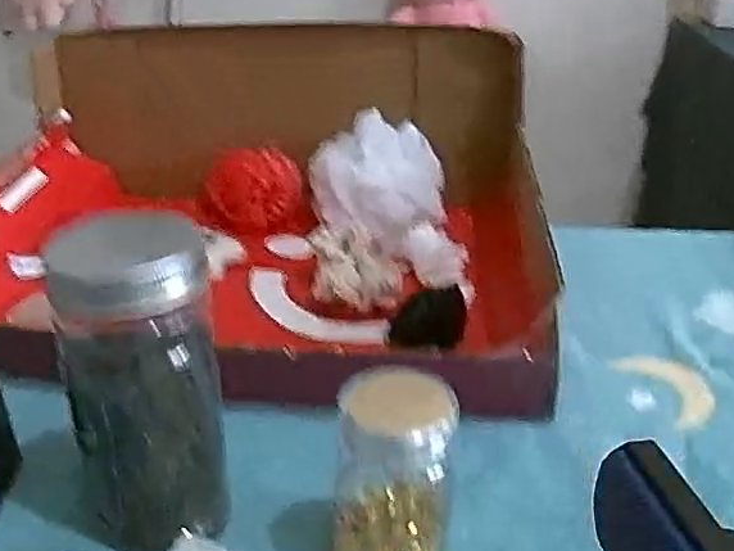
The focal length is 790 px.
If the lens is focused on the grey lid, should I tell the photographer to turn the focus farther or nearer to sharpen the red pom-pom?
farther
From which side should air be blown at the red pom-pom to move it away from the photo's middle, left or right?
right
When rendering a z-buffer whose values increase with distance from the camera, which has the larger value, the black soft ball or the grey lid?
the black soft ball
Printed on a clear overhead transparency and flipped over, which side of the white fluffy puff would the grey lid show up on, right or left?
right
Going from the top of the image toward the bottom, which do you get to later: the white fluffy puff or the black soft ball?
the black soft ball
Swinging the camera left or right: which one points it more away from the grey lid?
right
